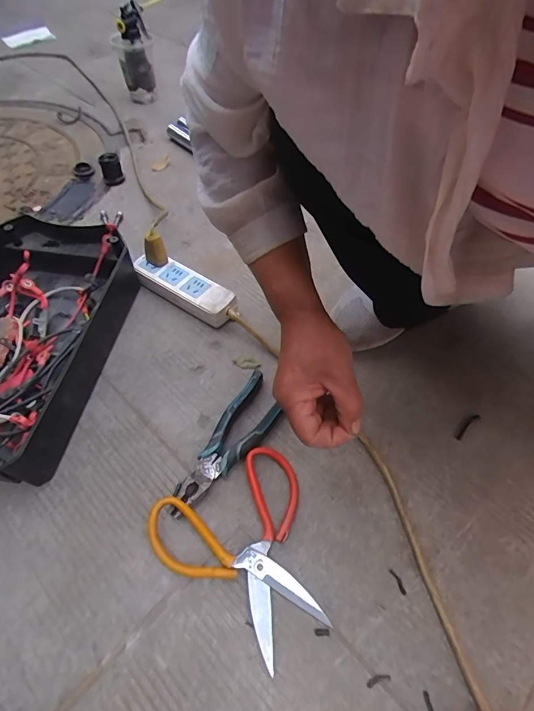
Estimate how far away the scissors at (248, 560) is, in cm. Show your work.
Edge pixels: (148, 517), (274, 666)
Physical size parallel to the image plane ≈ 20.0 cm
Size in pixels = sqrt((274 - 148)^2 + (666 - 517)^2) = 195 px
Focal length ≈ 400 px
Distance = focal length * physical size / size in pixels = 400 * 20.0 / 195 = 41.0 cm
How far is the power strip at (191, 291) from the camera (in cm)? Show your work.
Edge pixels: (133, 263), (229, 318)
Physical size parallel to the image plane ≈ 16.6 cm
Size in pixels = sqrt((229 - 133)^2 + (318 - 263)^2) = 111 px
Distance = focal length * physical size / size in pixels = 400 * 16.6 / 111 = 59.8 cm
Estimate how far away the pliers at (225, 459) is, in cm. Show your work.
Edge pixels: (263, 376), (173, 496)
Physical size parallel to the image plane ≈ 17.6 cm
Size in pixels = sqrt((263 - 173)^2 + (496 - 376)^2) = 150 px
Distance = focal length * physical size / size in pixels = 400 * 17.6 / 150 = 46.9 cm
